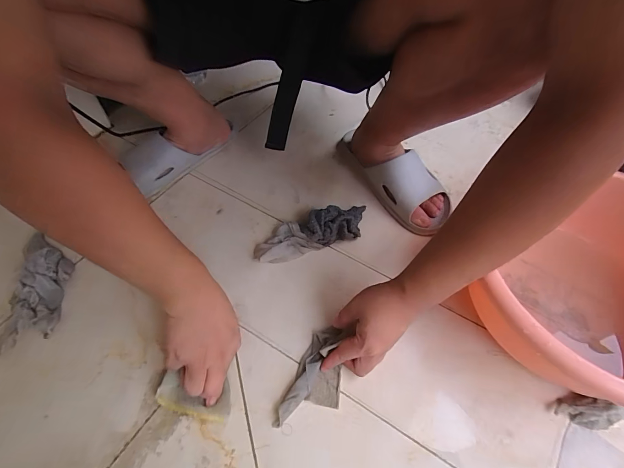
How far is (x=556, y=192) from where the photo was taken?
0.23m

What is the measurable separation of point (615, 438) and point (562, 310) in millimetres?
145

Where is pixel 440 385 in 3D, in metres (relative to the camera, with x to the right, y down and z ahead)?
(0.152, 0.180, 0.390)

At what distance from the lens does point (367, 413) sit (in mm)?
378

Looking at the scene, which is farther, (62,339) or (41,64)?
(62,339)

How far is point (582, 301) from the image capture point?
44.9 cm

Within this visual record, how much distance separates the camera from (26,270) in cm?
45.3

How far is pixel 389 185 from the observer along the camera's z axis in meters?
0.55

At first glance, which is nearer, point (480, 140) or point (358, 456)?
point (358, 456)

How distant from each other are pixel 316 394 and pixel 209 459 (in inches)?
5.21

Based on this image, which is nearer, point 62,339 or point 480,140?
point 62,339

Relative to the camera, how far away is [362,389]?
1.280 ft

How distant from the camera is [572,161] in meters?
0.22

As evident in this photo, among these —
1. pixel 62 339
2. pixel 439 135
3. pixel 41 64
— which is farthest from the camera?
pixel 439 135

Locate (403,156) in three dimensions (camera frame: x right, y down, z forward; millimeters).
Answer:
(155, -131, 554)

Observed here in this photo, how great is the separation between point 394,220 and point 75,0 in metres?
0.47

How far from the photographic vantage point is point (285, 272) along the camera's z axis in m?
0.49

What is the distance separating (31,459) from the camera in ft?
1.15

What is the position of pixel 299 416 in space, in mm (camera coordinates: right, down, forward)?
(-14, 209, 378)

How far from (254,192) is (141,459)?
15.93 inches

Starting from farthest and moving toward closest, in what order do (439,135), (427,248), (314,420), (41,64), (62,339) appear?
(439,135) → (62,339) → (314,420) → (427,248) → (41,64)

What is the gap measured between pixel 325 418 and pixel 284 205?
1.069 ft

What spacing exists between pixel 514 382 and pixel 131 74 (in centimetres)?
61.0
